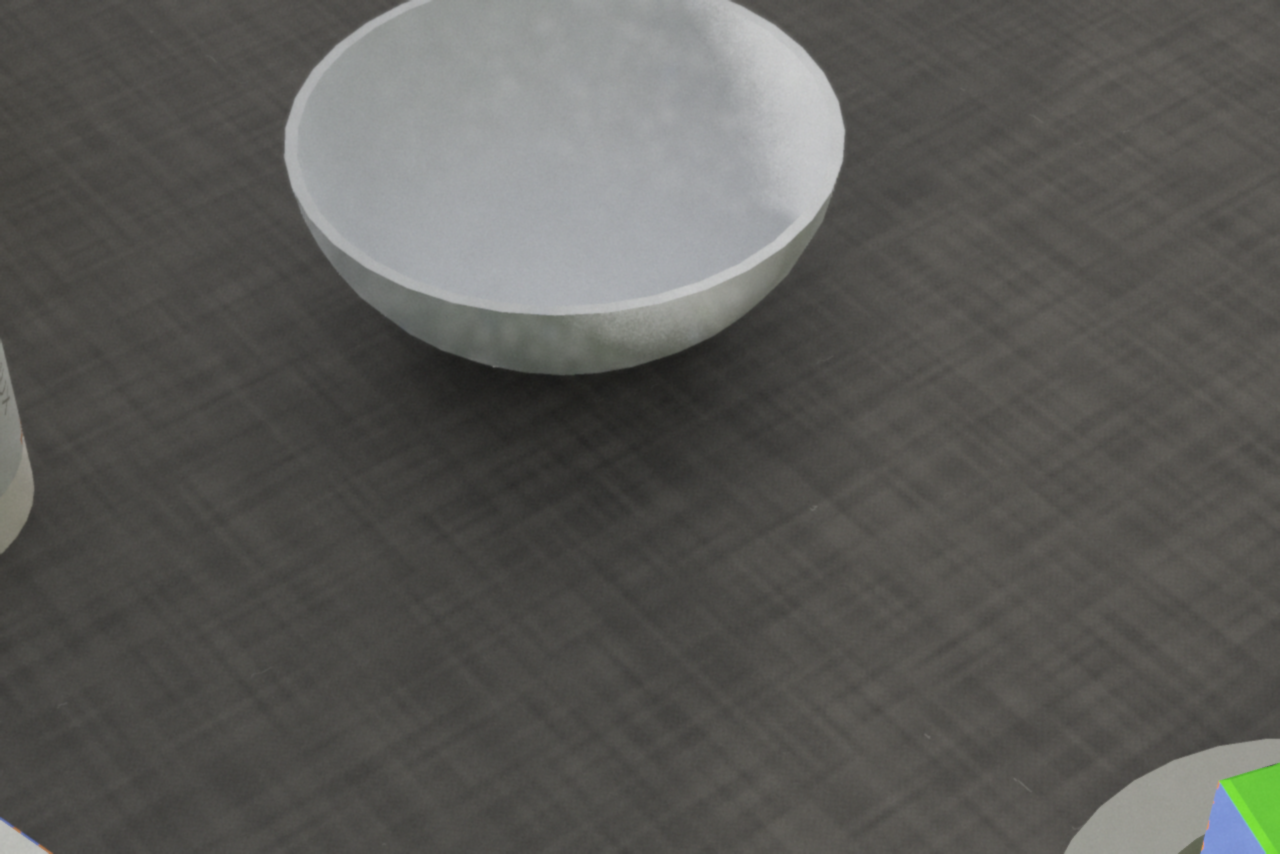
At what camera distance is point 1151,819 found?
47.4cm

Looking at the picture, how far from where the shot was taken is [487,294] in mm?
647

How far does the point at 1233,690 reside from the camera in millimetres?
559

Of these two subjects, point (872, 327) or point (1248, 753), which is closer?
point (1248, 753)

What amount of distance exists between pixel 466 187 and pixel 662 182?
2.02 inches

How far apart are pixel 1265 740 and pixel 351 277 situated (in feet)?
0.775

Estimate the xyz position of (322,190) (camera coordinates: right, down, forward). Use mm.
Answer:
(-78, -58, 634)

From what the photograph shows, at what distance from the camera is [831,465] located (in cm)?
60.9

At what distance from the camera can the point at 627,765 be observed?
0.544 meters

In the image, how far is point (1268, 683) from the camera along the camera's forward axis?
560 millimetres

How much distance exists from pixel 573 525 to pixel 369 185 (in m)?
0.116

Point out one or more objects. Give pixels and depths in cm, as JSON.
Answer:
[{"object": "bowl", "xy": [564, 173], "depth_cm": 68.0}]

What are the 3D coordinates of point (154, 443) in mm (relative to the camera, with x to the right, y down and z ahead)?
(-116, 4, 614)

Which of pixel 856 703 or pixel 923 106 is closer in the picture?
pixel 856 703

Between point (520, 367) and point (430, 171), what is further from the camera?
point (430, 171)

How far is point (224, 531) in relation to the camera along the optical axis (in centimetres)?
59.4

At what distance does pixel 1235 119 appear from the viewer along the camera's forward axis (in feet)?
2.310

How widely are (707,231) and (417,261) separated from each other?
75 mm
